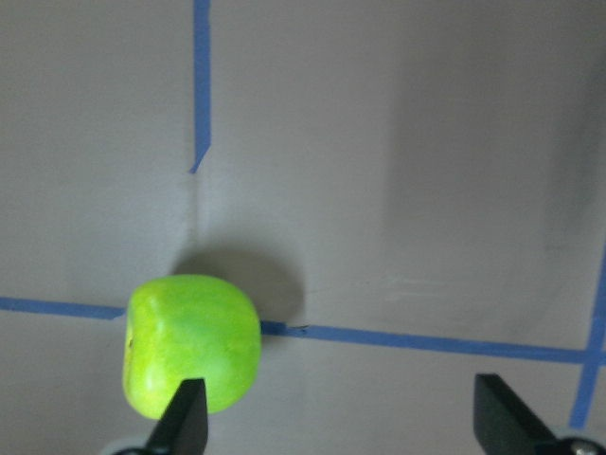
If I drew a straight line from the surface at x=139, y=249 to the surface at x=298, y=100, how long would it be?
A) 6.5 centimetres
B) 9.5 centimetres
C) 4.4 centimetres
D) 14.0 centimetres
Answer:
D
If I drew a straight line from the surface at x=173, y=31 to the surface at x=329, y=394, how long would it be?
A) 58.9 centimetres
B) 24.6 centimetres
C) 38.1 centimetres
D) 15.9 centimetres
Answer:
B
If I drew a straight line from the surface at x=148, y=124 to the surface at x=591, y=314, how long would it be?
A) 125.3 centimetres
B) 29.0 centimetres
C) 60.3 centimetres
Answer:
B
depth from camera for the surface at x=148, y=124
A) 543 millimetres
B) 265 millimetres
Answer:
B
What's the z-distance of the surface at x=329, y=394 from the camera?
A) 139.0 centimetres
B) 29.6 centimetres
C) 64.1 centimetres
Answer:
B
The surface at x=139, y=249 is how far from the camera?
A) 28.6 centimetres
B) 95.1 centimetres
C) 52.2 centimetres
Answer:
A
